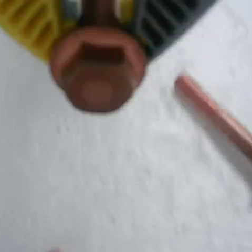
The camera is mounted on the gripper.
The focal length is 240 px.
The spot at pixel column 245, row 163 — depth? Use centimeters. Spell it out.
twenty-seven centimetres
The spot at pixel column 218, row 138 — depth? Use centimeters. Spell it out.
twenty-six centimetres
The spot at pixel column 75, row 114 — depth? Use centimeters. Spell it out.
twenty-five centimetres
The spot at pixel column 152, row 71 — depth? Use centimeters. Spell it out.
twenty-four centimetres
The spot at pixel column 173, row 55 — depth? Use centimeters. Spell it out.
twenty-four centimetres
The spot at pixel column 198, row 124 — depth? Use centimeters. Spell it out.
twenty-six centimetres
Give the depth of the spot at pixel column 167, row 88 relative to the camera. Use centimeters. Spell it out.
twenty-five centimetres
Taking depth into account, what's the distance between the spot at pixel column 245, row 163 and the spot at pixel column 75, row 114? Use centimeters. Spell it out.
nineteen centimetres
